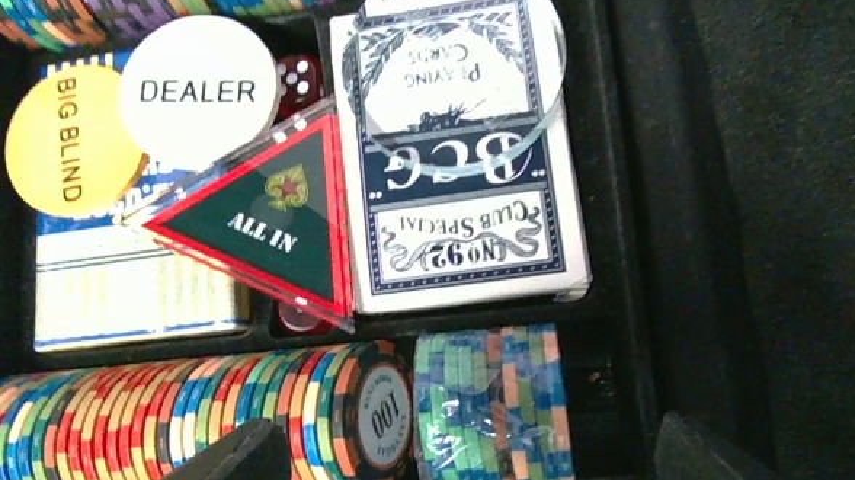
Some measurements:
the white DEALER button observed depth:
0.166 m
the white DEALER button vert. offset from the gripper axis, wrist cam:
up by 0.043 m
the white DEALER button lateral displacement from the fingertips:
left by 0.080 m
